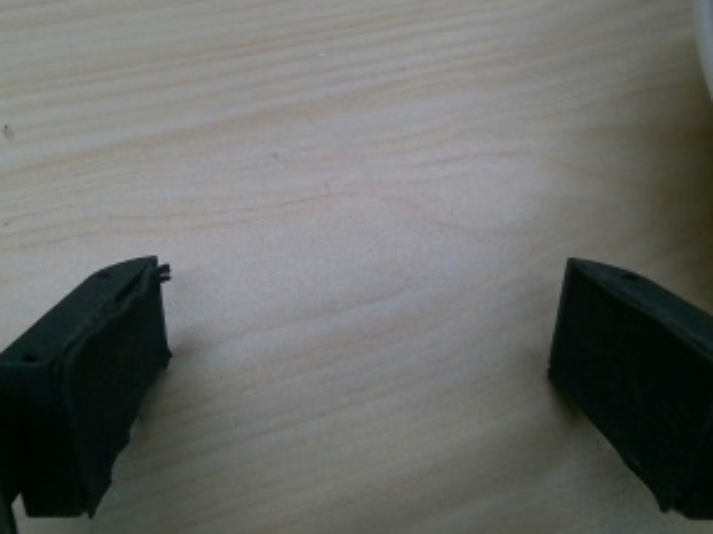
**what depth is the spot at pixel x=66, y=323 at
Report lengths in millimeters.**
68 mm

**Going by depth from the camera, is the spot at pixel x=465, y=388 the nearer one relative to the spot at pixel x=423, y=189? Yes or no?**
yes

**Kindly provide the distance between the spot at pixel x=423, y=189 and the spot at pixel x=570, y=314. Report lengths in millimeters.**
50 mm

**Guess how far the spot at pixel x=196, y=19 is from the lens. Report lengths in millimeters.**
150 mm

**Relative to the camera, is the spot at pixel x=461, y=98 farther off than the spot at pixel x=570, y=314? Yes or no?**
yes

